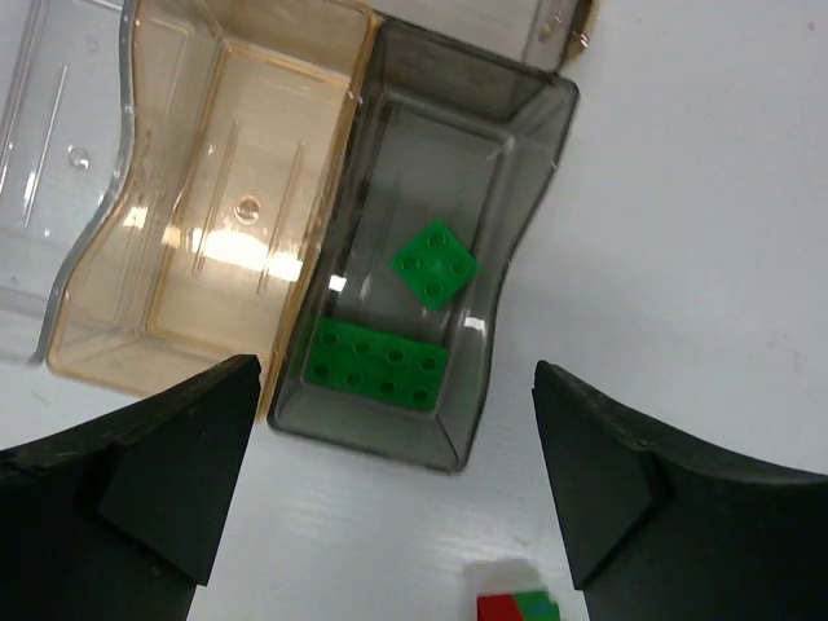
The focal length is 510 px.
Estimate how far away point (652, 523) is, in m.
0.075
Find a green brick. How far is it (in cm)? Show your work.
Location: (435, 265)
Edges: (409, 288), (460, 243)
Span in pixels = √((460 - 409)² + (288 - 243)²) = 68 px
Physical span ≈ 3.2 cm
Distance = focal length · physical span / span in pixels = 510 · 3.2 / 68 = 24.0 cm
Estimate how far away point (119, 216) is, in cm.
19.5
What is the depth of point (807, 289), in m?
0.280
